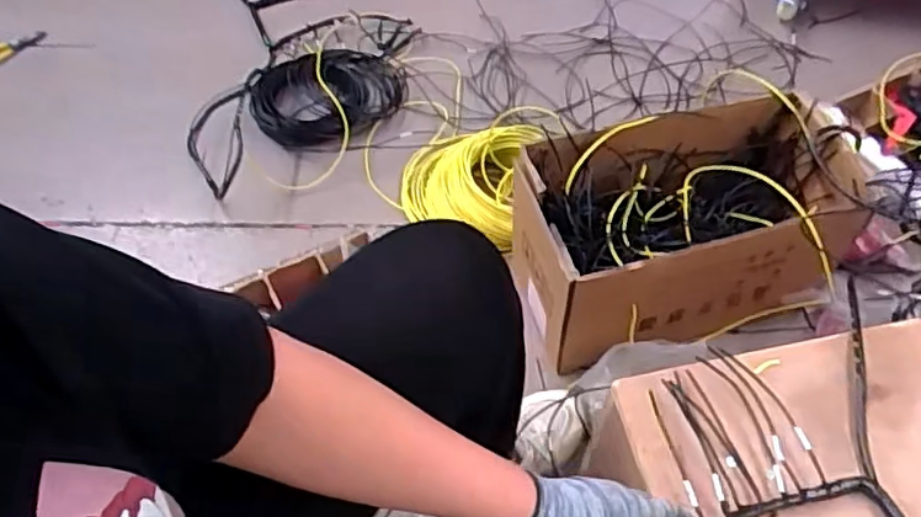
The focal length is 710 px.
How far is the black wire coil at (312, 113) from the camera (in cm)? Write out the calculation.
Edge pixels: (254, 121), (403, 74)
Actual span ≈ 27.8 cm
Span in pixels = √((403 − 254)² + (121 − 74)²) = 156 px
Distance = focal length × actual span / span in pixels = 710 × 27.8 / 156 = 126.5 cm
